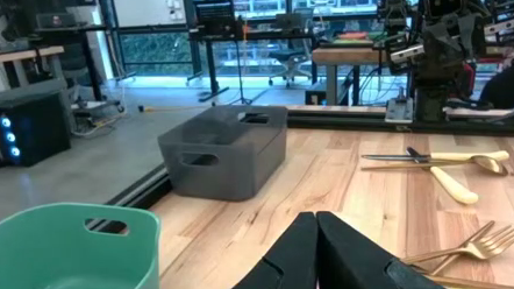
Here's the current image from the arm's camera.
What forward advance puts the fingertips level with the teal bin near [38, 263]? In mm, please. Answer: About 189 millimetres, forward only.
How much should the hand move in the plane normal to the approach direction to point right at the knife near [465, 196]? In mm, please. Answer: The gripper should go 225 millimetres right and 146 millimetres down.
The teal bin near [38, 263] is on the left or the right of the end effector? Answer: Left.
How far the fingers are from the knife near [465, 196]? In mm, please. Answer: Around 431 millimetres to the knife near [465, 196].
